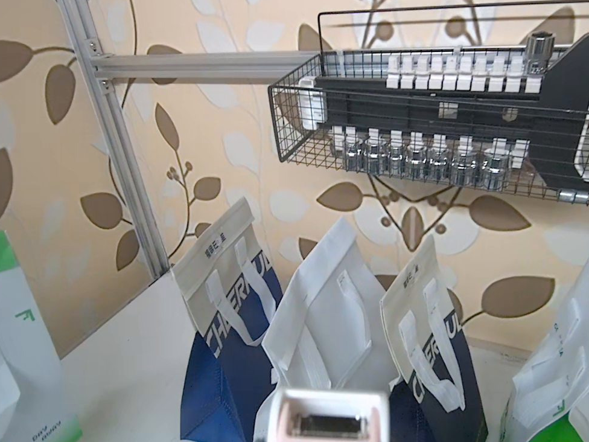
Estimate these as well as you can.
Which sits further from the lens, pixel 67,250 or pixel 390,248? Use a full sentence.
Between pixel 390,248 and pixel 67,250, the one lying at greater depth is pixel 67,250.
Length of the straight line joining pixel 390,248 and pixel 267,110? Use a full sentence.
The Euclidean distance from pixel 390,248 to pixel 267,110 measures 29.7 cm.
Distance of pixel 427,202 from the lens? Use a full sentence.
Pixel 427,202 appears at a camera distance of 61.9 cm.
